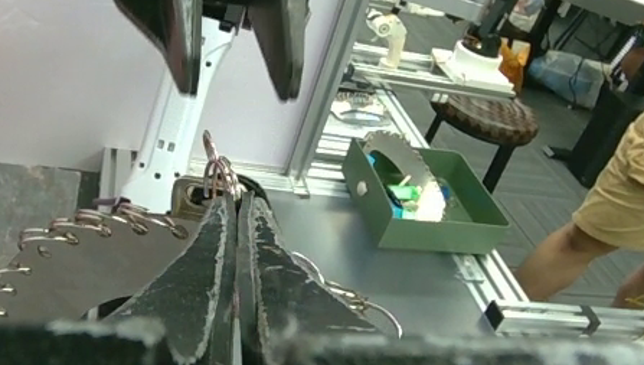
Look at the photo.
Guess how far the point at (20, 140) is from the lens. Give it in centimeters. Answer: About 83.2 cm from the camera.
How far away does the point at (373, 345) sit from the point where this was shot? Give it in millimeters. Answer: Looks like 34 mm.
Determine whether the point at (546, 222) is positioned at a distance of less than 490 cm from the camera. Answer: yes
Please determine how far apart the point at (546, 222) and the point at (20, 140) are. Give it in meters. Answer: I get 2.358 m.
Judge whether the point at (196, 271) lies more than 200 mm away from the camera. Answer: no
